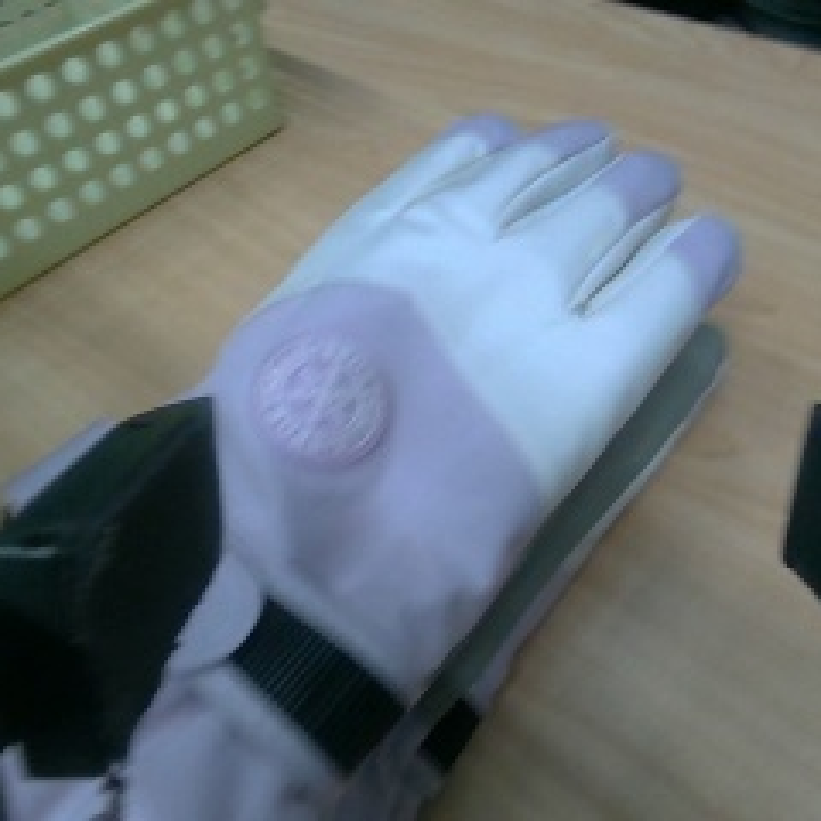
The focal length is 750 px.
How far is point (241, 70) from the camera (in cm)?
33.3
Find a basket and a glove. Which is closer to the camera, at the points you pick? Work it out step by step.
Basket: pixel (80, 100), depth ≈ 28.5 cm
Glove: pixel (429, 384), depth ≈ 16.6 cm
Comparison: 16.6 < 28.5
Closer to the camera: glove
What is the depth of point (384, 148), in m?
0.352
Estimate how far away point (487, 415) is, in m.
0.161
